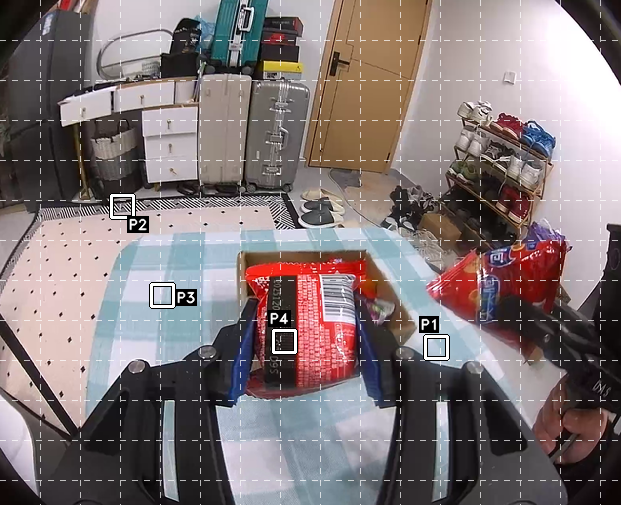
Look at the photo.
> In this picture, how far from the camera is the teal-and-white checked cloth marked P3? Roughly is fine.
Somewhere near 360 mm.
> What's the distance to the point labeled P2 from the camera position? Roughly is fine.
Roughly 1206 mm.
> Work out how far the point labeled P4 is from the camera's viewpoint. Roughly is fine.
Depth: 90 mm.
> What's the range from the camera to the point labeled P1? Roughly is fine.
It's about 384 mm away.
